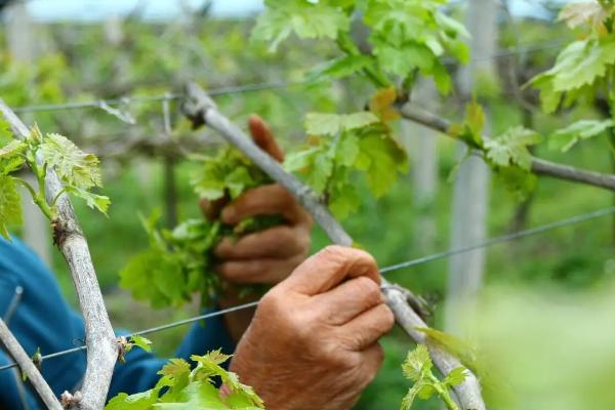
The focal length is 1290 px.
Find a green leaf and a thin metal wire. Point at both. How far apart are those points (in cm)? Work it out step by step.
Green leaf: at (337, 122), depth: about 115.5 cm
Thin metal wire: at (235, 89), depth: about 143.0 cm
Offset in the image plane: about 12.0 cm
Depth offset = 143.0 - 115.5 = 27.5 cm
Straight-line distance = sqrt(offset in the image plane^2 + depth offset^2) = sqrt(12.0^2 + 27.5^2) = 30.0 cm
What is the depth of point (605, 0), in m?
1.089
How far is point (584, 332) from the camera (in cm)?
69.1
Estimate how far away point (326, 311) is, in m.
1.060
